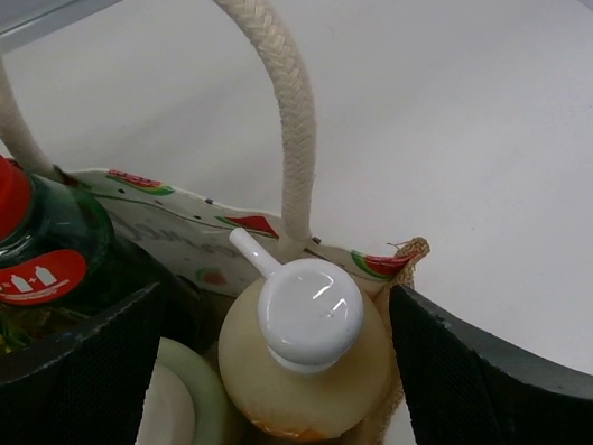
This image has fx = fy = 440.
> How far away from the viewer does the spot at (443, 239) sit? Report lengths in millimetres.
333 mm.
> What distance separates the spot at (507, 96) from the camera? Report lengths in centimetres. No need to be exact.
39 cm.
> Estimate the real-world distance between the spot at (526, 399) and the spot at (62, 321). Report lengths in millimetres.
177 mm.
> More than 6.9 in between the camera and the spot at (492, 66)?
Yes.
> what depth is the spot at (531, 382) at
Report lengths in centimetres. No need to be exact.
7 cm.
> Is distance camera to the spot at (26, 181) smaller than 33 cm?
Yes.
